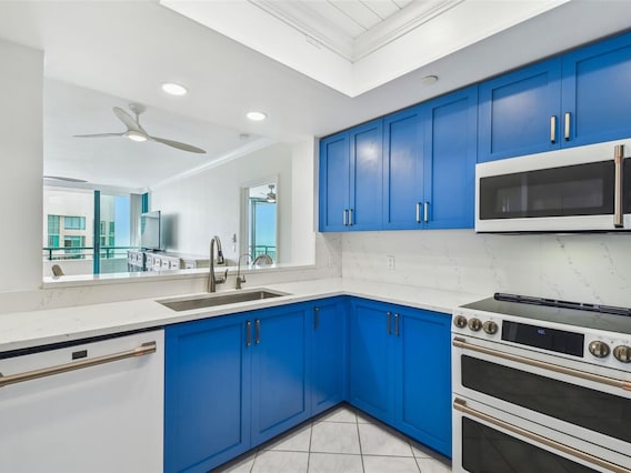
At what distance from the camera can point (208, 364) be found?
169 cm

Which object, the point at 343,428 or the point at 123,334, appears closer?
the point at 123,334

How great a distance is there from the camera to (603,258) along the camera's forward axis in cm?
171

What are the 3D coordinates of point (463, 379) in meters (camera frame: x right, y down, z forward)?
(0.79, 0.76, 1.68)

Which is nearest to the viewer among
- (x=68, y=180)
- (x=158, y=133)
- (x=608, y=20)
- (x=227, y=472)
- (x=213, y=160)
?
(x=608, y=20)

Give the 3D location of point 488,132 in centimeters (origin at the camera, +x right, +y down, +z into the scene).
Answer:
(104, -63, 192)

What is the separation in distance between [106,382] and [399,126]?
2.37 metres

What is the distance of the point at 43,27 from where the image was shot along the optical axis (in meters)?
1.47

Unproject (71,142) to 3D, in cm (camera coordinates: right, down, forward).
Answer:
(-326, -125, 424)

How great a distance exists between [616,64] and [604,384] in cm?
144

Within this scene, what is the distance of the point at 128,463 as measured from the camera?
142 centimetres

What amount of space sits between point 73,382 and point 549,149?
2484 millimetres

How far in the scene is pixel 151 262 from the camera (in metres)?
6.30

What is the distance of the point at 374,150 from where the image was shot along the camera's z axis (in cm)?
259

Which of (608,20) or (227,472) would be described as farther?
(227,472)

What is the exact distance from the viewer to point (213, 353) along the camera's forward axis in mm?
1712

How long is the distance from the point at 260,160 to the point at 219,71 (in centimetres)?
241

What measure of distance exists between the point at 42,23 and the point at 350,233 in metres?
2.52

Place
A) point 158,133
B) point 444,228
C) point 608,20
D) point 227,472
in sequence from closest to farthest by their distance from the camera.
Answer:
point 608,20 < point 227,472 < point 444,228 < point 158,133

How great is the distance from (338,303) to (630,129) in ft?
6.10

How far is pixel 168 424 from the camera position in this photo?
1539 mm

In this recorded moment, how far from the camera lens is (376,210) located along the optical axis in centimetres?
258

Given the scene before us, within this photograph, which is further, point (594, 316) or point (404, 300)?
point (404, 300)
